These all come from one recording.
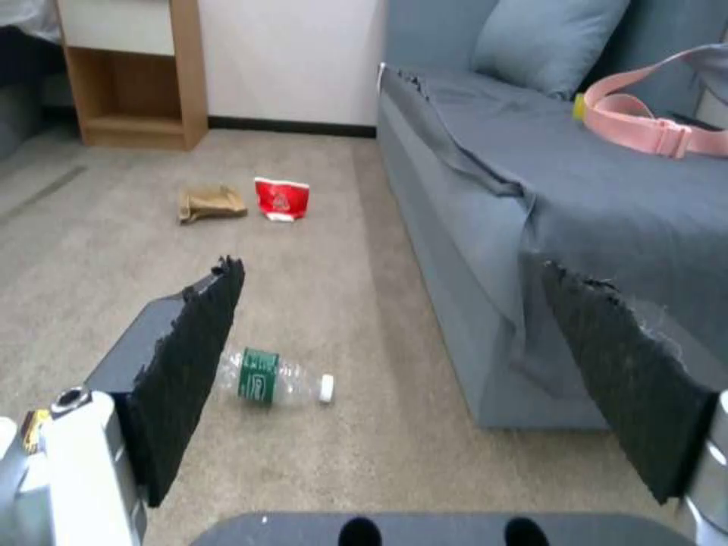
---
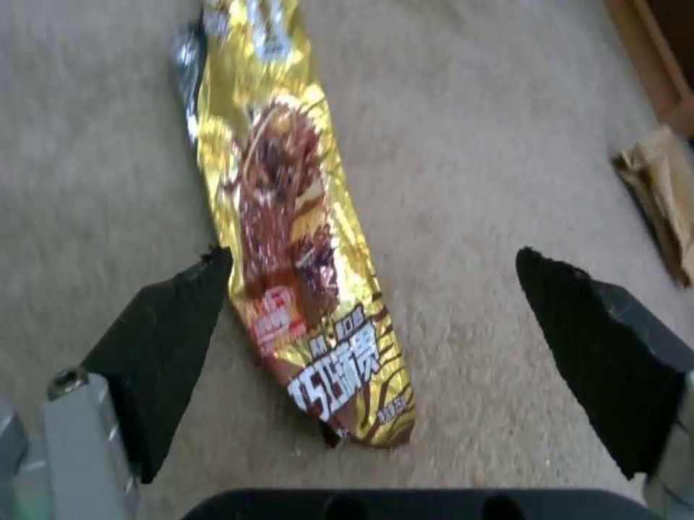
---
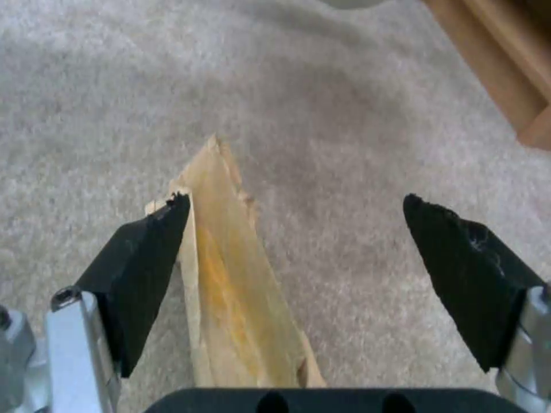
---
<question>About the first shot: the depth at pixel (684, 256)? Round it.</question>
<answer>~42 cm</answer>
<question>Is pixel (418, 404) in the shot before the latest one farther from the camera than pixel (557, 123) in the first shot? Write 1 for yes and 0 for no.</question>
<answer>0</answer>
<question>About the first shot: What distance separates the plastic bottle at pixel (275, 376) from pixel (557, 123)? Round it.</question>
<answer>~70 cm</answer>
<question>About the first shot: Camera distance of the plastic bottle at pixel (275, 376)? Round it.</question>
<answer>~57 cm</answer>
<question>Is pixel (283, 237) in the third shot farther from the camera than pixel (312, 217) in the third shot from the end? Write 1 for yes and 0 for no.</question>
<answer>0</answer>
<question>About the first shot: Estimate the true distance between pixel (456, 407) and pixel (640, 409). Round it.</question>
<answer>~57 cm</answer>
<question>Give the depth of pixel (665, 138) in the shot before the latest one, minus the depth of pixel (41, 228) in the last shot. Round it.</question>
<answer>34 cm</answer>
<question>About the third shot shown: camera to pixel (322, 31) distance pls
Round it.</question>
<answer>~45 cm</answer>
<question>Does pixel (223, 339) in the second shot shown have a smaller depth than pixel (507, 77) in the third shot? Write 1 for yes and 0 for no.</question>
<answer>1</answer>
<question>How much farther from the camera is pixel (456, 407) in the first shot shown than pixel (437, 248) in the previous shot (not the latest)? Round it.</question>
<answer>40 cm</answer>
